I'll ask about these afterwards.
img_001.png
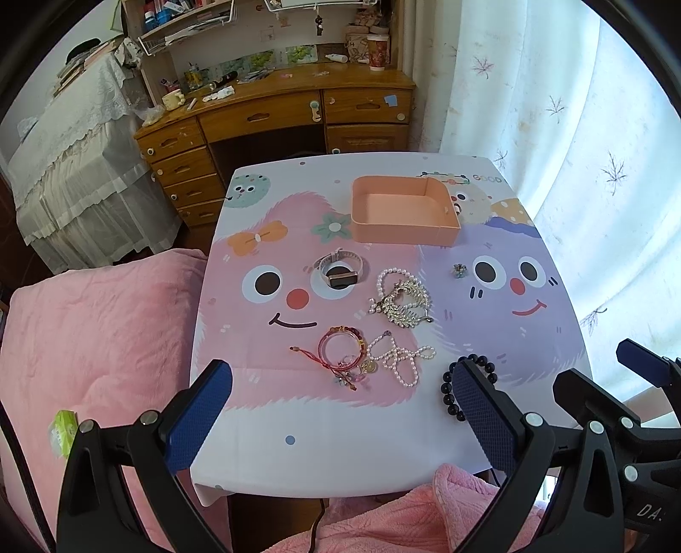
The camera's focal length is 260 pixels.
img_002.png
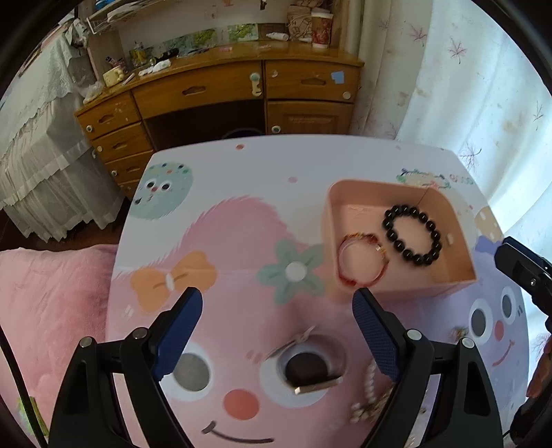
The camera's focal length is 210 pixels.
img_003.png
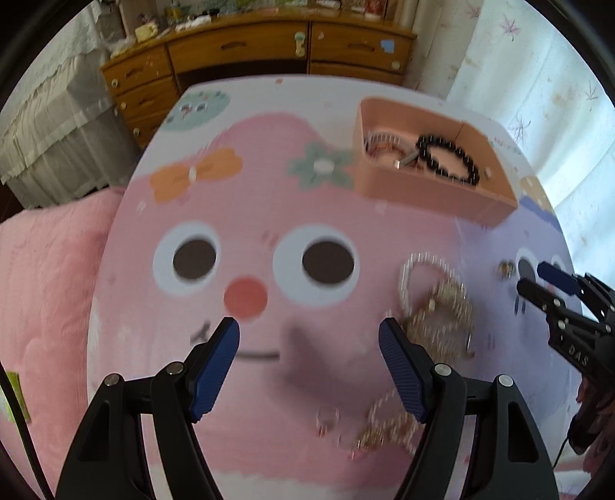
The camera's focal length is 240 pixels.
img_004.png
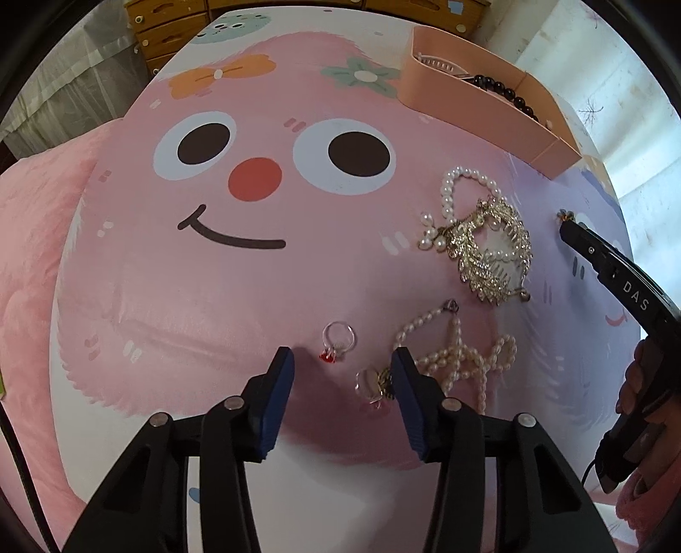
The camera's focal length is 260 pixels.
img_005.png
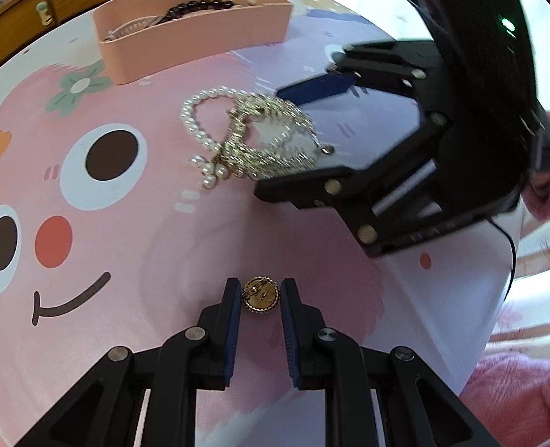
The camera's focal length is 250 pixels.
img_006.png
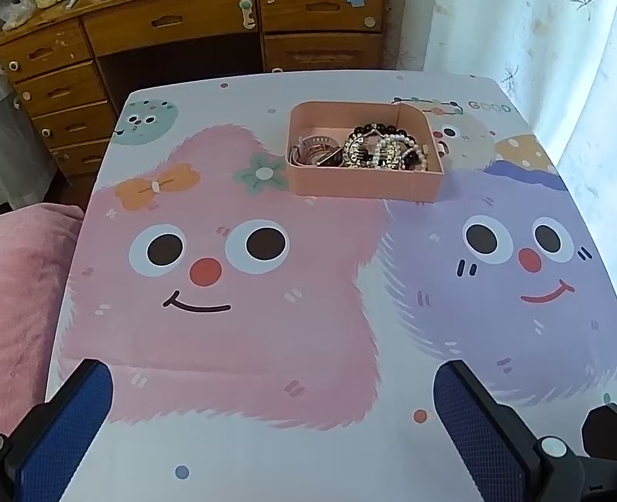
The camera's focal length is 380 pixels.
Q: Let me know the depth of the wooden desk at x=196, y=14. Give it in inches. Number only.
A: 33.2
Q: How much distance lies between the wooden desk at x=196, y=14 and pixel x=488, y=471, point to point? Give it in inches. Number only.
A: 42.4
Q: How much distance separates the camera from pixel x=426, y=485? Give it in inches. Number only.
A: 10.8
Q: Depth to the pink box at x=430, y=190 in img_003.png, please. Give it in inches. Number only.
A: 7.2
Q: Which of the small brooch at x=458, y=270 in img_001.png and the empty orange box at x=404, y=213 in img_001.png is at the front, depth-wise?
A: small brooch
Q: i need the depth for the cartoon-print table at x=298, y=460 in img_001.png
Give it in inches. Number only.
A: 10.9
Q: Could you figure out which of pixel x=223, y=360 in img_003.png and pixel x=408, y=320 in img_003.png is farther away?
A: pixel x=408, y=320 in img_003.png
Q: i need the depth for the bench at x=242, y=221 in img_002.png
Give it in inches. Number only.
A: 10.0
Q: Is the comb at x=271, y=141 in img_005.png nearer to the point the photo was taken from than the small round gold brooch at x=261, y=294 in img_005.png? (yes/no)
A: no
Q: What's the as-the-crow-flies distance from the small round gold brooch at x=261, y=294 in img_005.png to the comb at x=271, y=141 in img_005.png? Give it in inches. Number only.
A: 3.8
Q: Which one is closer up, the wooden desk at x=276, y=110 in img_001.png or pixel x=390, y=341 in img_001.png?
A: pixel x=390, y=341 in img_001.png
